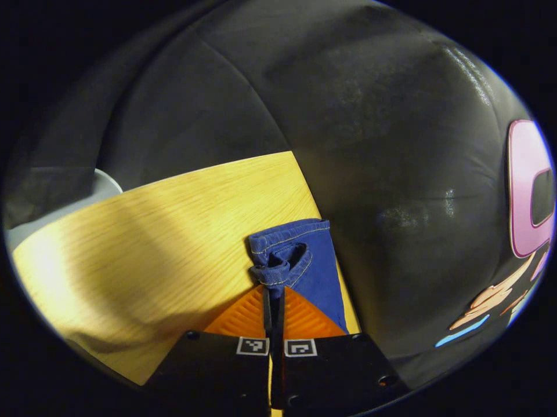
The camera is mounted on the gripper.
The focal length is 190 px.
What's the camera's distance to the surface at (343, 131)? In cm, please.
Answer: Around 21.8 cm
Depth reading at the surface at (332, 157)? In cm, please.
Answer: Around 24.5 cm
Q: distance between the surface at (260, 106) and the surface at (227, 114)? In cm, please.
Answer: Around 6.3 cm
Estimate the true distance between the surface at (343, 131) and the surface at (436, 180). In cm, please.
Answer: Around 15.0 cm
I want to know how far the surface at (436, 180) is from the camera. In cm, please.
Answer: Around 17.9 cm
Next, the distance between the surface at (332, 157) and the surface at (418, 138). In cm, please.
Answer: Around 12.8 cm
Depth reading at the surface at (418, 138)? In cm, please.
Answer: Around 17.2 cm
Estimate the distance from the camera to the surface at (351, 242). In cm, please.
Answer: Around 29.3 cm
